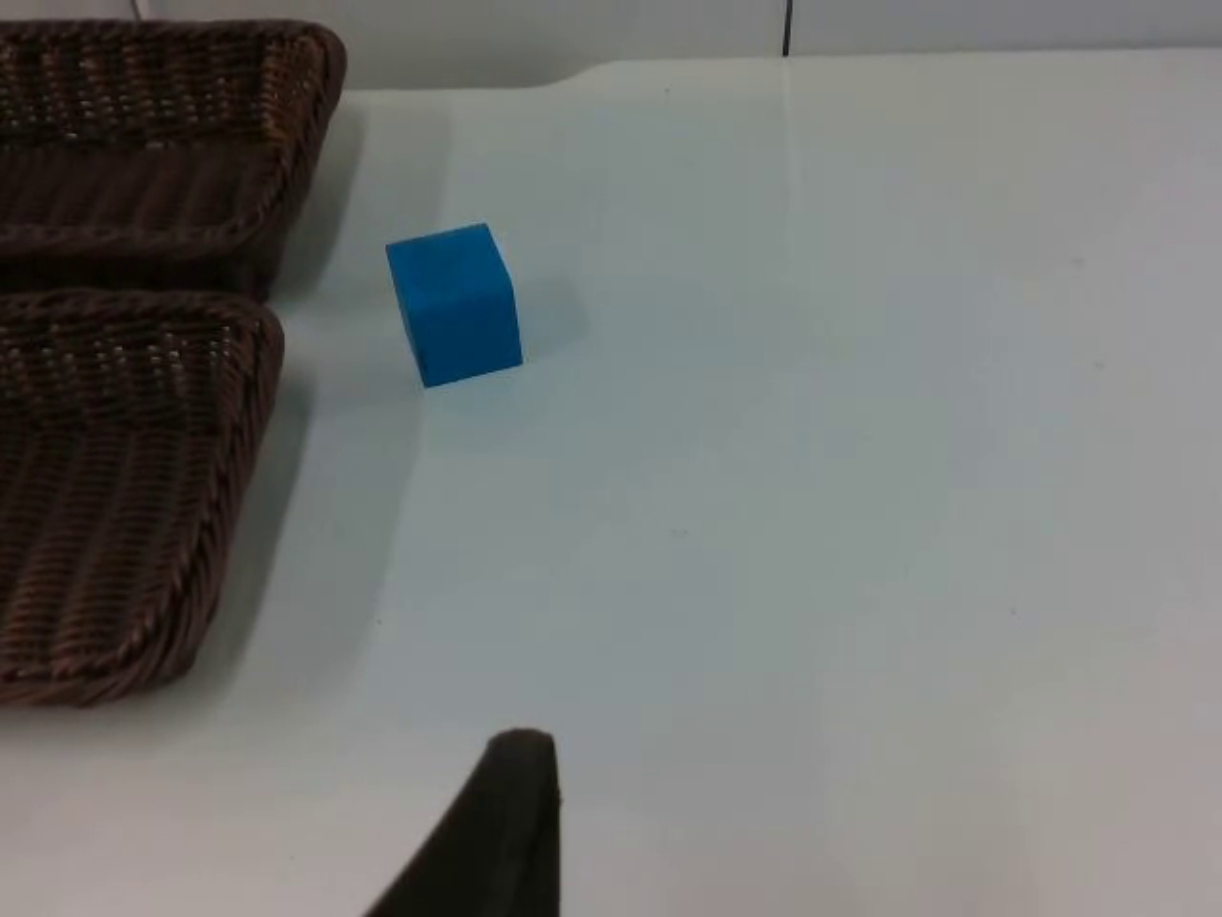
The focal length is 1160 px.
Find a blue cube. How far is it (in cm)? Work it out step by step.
Pixel: (451, 277)
Endpoints: (440, 233), (474, 374)
Apparent span = √((474 - 440)² + (374 - 233)²) = 145 px
True span ≈ 6.7 cm
Distance from the camera = focal length × true span / apparent span = 1160 × 6.7 / 145 = 53.6 cm
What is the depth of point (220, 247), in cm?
51.5
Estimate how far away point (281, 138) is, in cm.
65.0
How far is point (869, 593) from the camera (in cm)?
46.3
